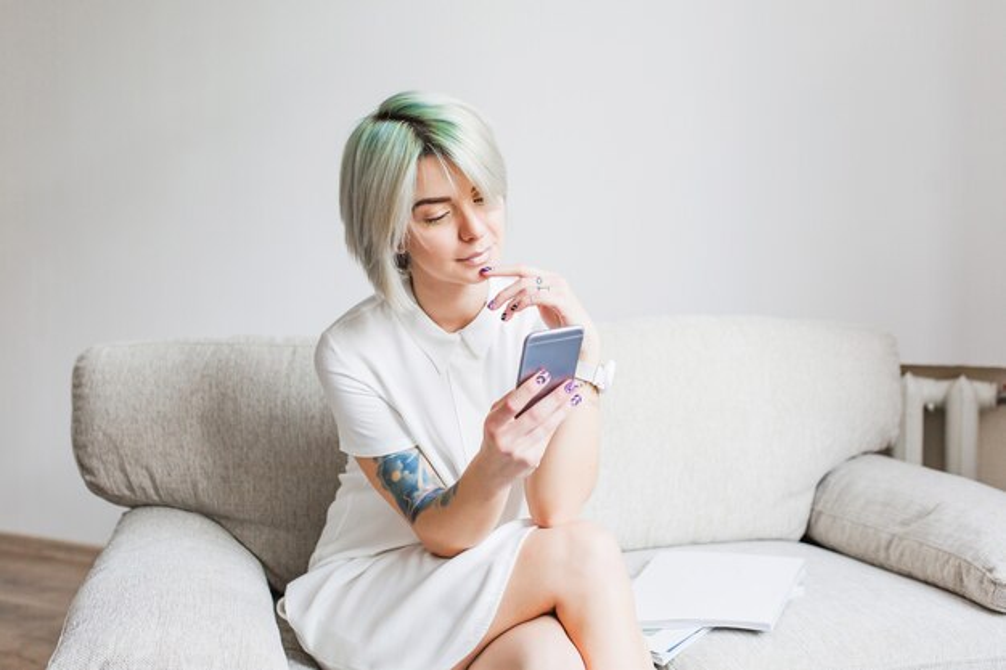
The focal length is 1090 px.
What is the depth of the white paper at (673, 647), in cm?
166.0
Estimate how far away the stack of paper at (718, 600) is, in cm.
180.9
